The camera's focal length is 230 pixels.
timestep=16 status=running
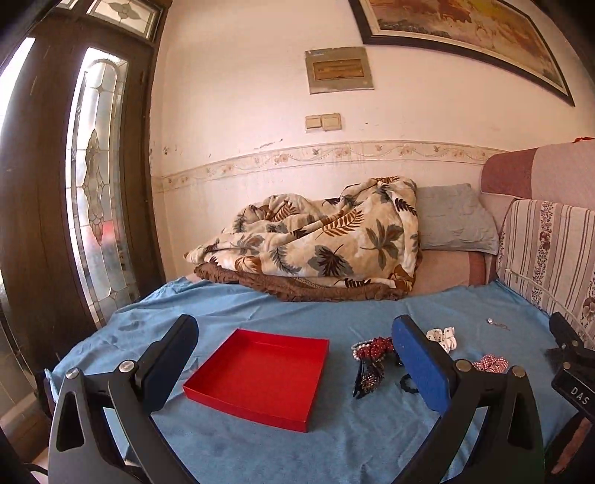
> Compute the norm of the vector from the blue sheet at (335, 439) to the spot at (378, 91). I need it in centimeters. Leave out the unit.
127.0
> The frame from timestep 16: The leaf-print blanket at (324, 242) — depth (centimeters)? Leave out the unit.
74.5
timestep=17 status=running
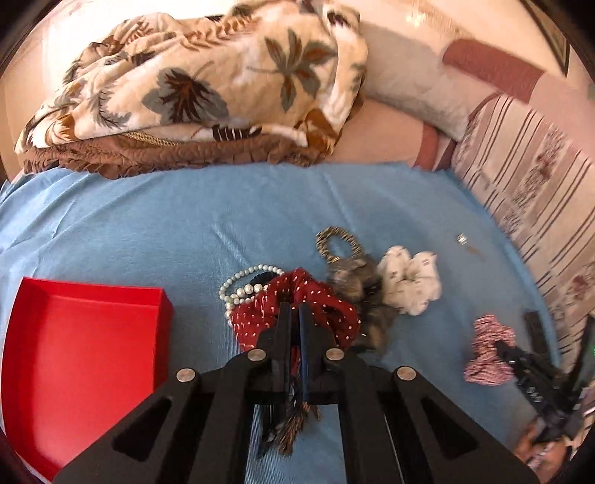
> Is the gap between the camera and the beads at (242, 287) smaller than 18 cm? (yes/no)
no
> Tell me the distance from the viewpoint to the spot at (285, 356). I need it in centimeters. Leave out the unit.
7.6
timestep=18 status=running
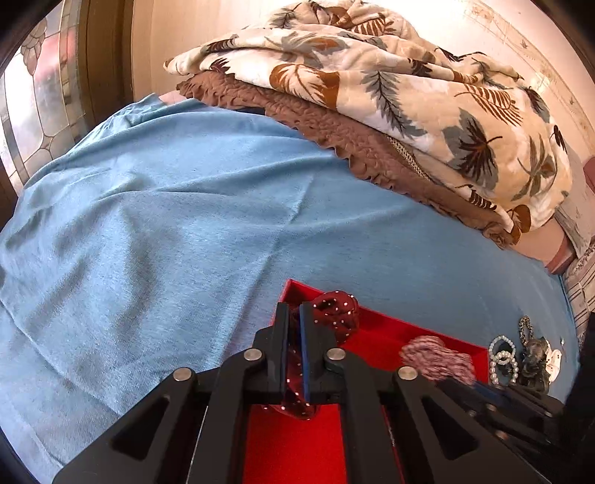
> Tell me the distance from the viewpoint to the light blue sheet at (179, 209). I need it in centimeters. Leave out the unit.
22.5
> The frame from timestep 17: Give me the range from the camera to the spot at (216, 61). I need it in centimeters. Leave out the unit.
24.6
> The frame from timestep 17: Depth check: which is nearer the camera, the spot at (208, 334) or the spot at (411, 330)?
spot at (208, 334)
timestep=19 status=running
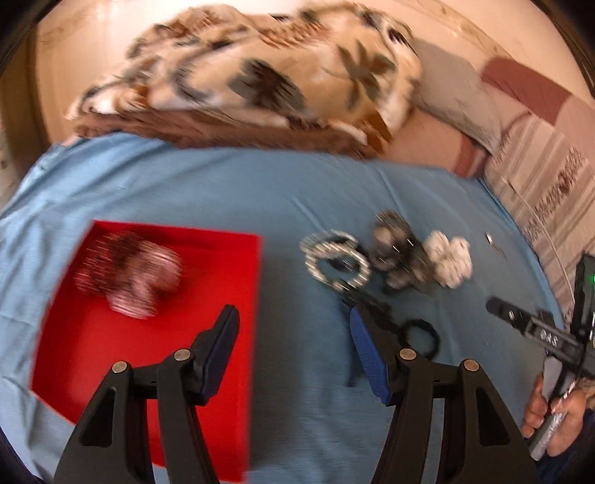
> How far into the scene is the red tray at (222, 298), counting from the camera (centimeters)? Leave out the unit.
21.9
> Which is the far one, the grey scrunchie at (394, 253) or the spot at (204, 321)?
grey scrunchie at (394, 253)
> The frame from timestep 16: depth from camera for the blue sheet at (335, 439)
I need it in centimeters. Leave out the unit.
25.4
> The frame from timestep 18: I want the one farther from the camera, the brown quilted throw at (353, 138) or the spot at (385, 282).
brown quilted throw at (353, 138)
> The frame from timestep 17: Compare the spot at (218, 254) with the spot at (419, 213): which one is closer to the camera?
spot at (218, 254)
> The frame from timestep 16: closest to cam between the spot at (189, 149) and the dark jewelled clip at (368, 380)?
dark jewelled clip at (368, 380)
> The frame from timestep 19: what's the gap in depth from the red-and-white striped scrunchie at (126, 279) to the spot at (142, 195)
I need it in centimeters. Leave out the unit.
11.1
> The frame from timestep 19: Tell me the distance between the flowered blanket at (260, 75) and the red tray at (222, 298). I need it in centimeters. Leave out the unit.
36.5
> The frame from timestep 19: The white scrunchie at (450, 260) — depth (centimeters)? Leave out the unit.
27.2
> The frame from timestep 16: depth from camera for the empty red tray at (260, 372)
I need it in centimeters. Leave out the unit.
42.5
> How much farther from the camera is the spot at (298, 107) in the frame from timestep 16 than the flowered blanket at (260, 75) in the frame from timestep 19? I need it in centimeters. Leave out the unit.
66.5
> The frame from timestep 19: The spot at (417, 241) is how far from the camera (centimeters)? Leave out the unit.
25.9
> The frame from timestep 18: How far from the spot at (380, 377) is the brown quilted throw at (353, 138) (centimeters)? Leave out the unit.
35.6
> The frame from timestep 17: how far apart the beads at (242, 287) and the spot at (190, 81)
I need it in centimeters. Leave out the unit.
31.3
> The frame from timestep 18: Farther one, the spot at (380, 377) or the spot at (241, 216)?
spot at (241, 216)
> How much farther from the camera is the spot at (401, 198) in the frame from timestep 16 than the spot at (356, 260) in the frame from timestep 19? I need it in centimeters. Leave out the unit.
45.7
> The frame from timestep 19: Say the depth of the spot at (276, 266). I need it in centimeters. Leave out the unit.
25.9
